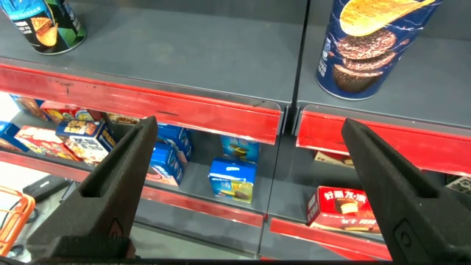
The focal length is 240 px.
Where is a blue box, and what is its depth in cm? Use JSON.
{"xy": [232, 173], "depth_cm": 51.4}
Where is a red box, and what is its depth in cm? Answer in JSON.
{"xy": [339, 207], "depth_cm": 48.4}
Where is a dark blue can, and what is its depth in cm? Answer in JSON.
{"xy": [375, 26], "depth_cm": 19.4}
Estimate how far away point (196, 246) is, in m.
1.209
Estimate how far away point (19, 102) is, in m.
0.719
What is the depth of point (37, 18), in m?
0.271
